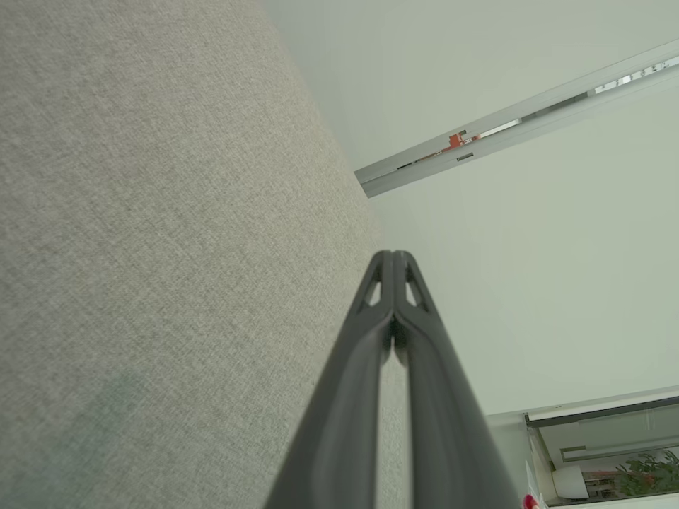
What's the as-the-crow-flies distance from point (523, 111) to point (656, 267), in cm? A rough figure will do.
about 54 cm

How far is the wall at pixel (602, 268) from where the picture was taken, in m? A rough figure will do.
about 0.78 m

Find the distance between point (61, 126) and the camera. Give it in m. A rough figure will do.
about 0.15 m

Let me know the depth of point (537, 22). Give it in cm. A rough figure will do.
about 53 cm

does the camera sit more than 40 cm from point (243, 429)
no

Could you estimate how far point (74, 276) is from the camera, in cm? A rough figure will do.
about 14 cm

